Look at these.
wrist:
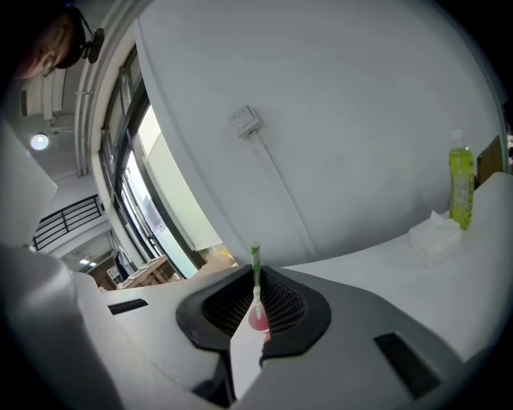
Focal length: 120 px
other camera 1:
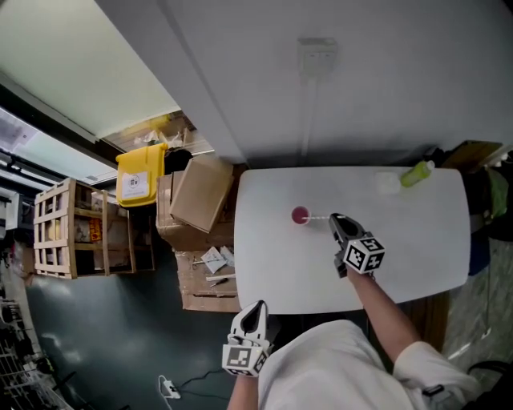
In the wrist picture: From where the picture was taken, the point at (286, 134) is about 32 centimetres away.
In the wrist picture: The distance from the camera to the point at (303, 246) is 42 centimetres.
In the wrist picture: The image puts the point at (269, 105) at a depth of 30 centimetres.
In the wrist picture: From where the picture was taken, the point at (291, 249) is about 44 centimetres away.
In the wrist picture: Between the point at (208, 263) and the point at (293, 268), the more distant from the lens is the point at (208, 263).
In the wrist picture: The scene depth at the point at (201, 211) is 98 centimetres.
